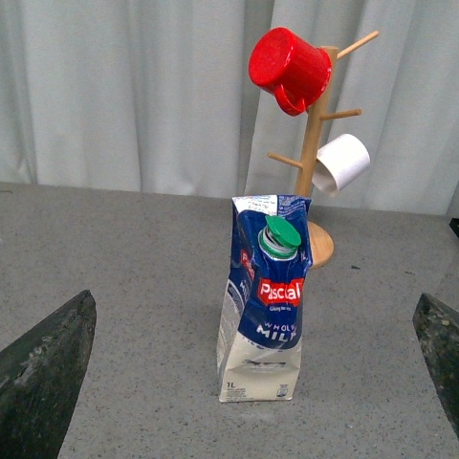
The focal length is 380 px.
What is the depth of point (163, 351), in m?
0.428
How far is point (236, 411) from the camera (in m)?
0.373
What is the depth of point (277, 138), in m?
0.649
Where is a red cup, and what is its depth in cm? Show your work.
Location: (292, 69)
Opposite edges: (260, 39), (320, 96)
Size in pixels = √((320 - 260)² + (96 - 39)²) = 83 px
Actual size ≈ 9.3 cm
Distance from the camera = focal length · actual size / size in pixels = 380 · 9.3 / 83 = 42.6 cm
